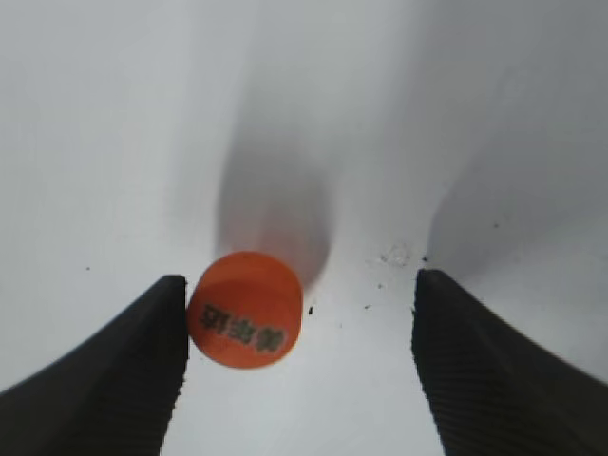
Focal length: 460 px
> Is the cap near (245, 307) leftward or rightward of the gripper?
Left
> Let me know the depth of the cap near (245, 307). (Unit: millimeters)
Around 100 millimeters
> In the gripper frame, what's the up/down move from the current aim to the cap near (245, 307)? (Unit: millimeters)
13 millimeters up
